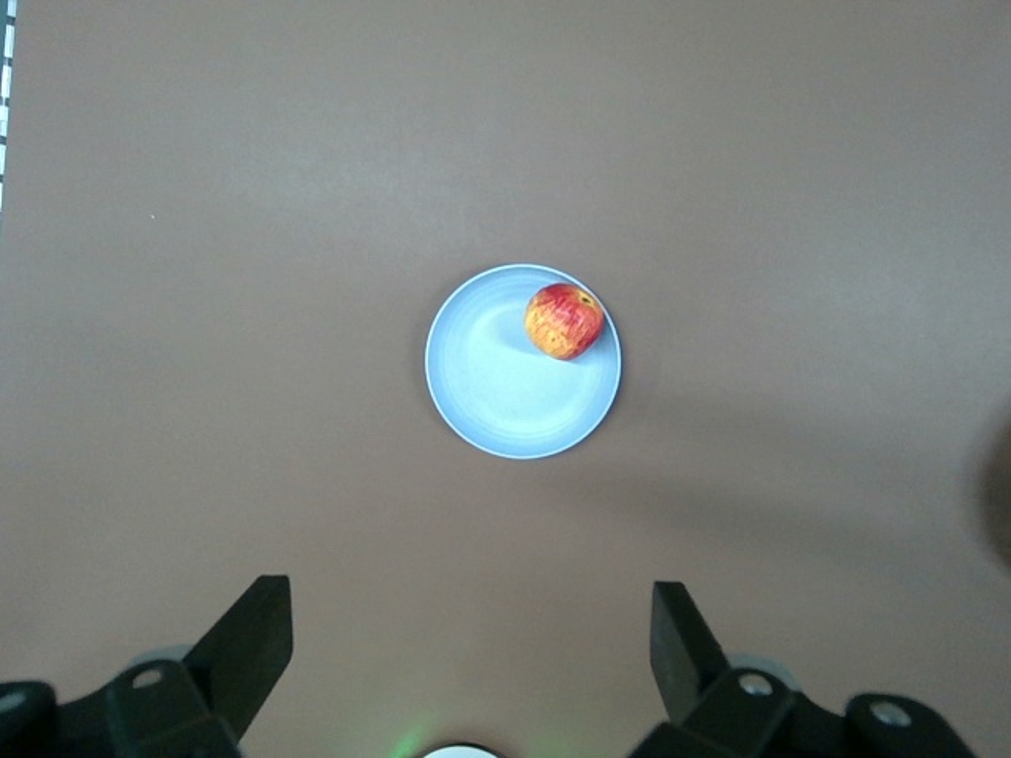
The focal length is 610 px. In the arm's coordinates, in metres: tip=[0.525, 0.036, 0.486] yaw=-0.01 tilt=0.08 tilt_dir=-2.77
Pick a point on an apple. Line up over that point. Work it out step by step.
Apple: pixel (564, 321)
Where the gripper would land: (535, 390)
Error right in the picture ≈ 0.030 m
Error up in the picture ≈ 0.073 m
Picture right, in the arm's axes = (cos(yaw), sin(yaw)) = (cos(-0.01), sin(-0.01)) = (1.000, -0.010)
Picture up, in the arm's axes = (-sin(yaw), cos(yaw)) = (0.010, 1.000)
Move = error right × picture right + error up × picture up = 0.030 × (1.000, -0.010) + 0.073 × (0.010, 1.000) = (0.031, 0.073) m
New position = tip + move = (0.525, 0.036) + (0.031, 0.073) = (0.556, 0.109) m
Distance to move = √(0.031² + 0.073²) = 0.079 m
Lined up before moving (within 0.02 m)? 0.079 ≥ 0.02, so no
